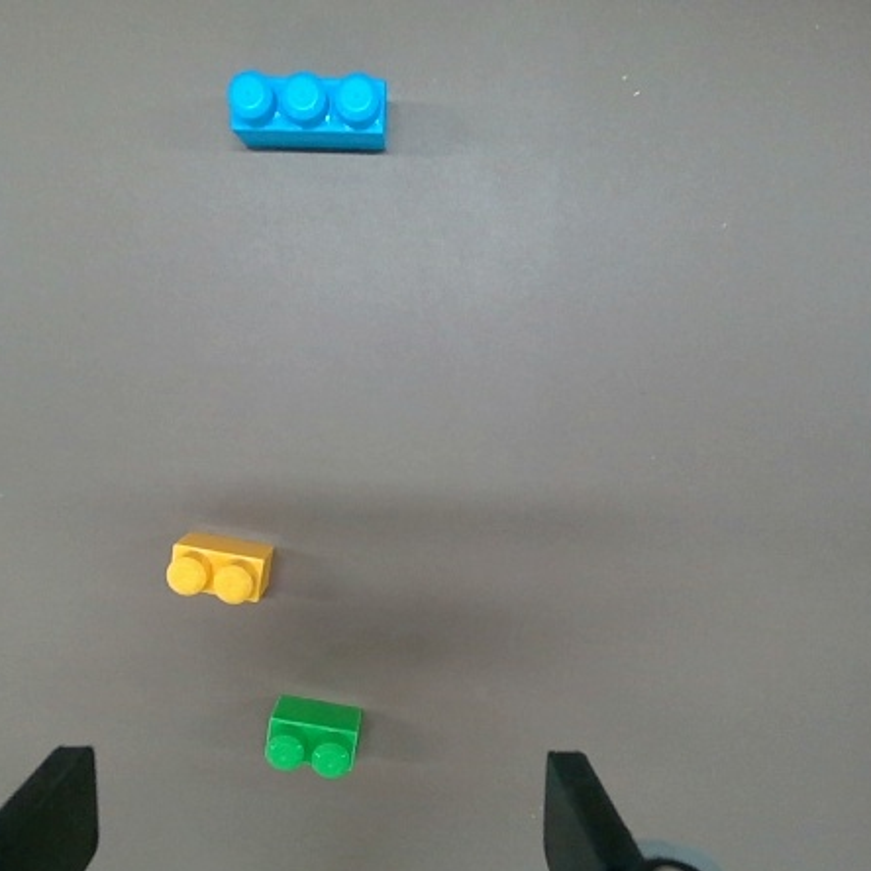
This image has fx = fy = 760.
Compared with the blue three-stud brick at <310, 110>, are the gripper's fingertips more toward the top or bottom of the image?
The gripper's fingertips are nearer the bottom of the image than the blue three-stud brick at <310, 110>.
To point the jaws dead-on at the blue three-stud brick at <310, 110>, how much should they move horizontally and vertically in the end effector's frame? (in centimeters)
Move 2.7 centimeters left and 25.5 centimeters up.
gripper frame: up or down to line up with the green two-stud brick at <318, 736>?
It's down.
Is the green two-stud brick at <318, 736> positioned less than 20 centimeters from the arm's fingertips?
nope
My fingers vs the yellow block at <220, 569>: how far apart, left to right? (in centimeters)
9.2 centimeters left, roughly.
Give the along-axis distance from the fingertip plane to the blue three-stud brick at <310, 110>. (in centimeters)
Around 30.8 centimeters forward.
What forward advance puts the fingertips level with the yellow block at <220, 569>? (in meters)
I'd say 0.340 meters.
